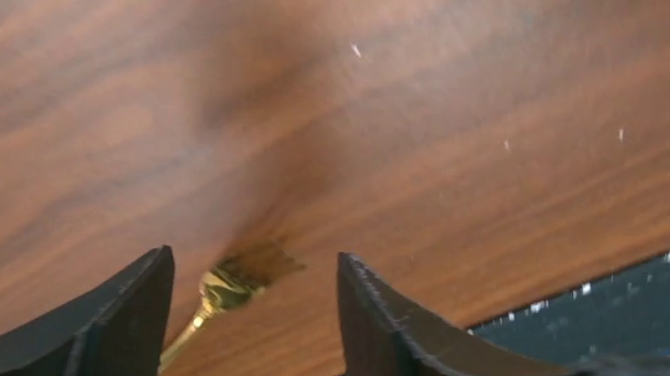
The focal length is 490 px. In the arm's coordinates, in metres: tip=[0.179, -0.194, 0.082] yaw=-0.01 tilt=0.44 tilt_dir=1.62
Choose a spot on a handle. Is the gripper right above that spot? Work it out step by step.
Handle: at (204, 313)
Where the gripper would land: (263, 172)
Offset right in the image ≈ -0.030 m
Offset up in the image ≈ -0.078 m
Image right, in the arm's axes = (cos(yaw), sin(yaw)) = (cos(-0.01), sin(-0.01)) = (1.000, -0.010)
Image up, in the arm's axes = (-sin(yaw), cos(yaw)) = (0.010, 1.000)
Move = offset right × image right + offset up × image up = -0.030 × (1.000, -0.010) + (-0.078) × (0.010, 1.000) = (-0.031, -0.078) m
New position = tip + move = (0.179, -0.194) + (-0.031, -0.078) = (0.148, -0.272) m
Length of the move = √((-0.031)² + (-0.078)²) = 0.084 m
Lined up (within 0.02 m)? 0.084 ≥ 0.02, so no
